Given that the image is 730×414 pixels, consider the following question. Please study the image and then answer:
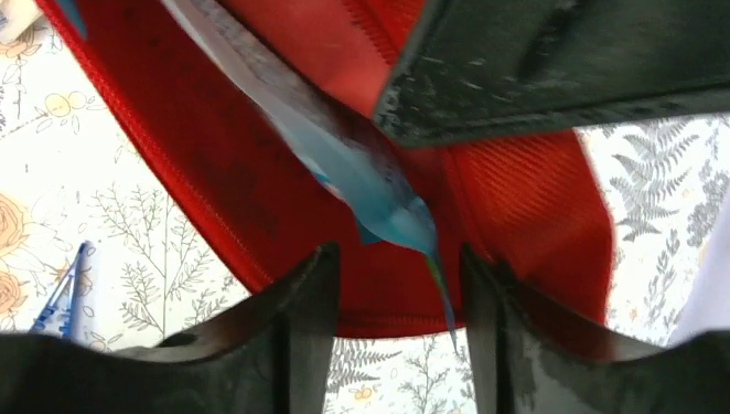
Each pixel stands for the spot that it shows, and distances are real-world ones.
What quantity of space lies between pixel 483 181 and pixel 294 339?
51mm

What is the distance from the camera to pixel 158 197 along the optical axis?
300 millimetres

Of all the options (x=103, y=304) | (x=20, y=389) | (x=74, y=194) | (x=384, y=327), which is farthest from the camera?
(x=103, y=304)

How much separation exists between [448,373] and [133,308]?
0.251 metres

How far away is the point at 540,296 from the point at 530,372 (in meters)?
0.030

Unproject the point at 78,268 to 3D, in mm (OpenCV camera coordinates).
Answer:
(-171, 37, 300)

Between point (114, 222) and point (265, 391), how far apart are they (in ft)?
0.852

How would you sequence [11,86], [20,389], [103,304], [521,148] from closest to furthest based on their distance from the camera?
[20,389] → [521,148] → [11,86] → [103,304]

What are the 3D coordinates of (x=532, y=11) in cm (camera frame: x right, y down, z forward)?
(2.9, -3.3, 7.8)

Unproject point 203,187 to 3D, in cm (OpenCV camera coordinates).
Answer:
(-4.1, -0.5, 12.6)

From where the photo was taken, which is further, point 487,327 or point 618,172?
point 618,172

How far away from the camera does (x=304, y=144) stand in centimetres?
11.9

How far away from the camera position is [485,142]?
98 mm

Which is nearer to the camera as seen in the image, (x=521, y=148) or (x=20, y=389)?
(x=20, y=389)

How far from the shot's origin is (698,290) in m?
0.478

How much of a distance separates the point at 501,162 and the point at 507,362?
40 millimetres

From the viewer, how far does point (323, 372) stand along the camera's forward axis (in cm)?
12.7

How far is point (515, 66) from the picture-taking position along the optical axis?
0.084 meters

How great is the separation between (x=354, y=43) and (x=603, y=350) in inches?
3.32

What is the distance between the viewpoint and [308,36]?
11.7 centimetres

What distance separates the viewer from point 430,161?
0.407 ft

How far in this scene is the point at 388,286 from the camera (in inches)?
5.92

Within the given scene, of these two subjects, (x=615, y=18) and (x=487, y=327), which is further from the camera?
(x=487, y=327)
